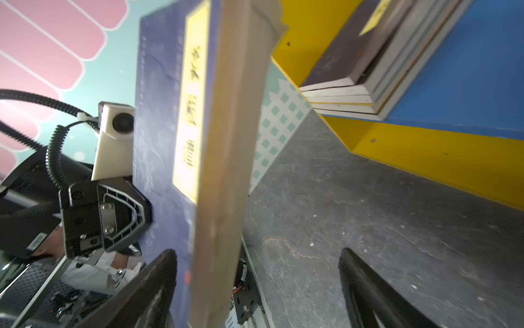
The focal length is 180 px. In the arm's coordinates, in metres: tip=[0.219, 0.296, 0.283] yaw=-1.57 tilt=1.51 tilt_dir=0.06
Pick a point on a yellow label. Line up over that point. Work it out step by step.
Yellow label: pixel (186, 170)
Where the gripper would land: below the picture
Error right in the picture ≈ -0.002 m
Error up in the picture ≈ 0.028 m
Picture right, in the arm's axes = (cos(yaw), sin(yaw)) = (cos(-1.57), sin(-1.57)) = (0.001, -1.000)
Picture up, in the arm's axes = (-sin(yaw), cos(yaw)) = (1.000, 0.001)
Move = error right * picture right + error up * picture up = -0.002 * (0.001, -1.000) + 0.028 * (1.000, 0.001) = (0.028, 0.002) m
New position = tip + move = (0.219, 0.296) + (0.028, 0.002) = (0.247, 0.298) m
Distance to move = sqrt(0.028^2 + 0.002^2) = 0.028 m
Lined up before the move (within 0.02 m)? 0.028 >= 0.02, so no
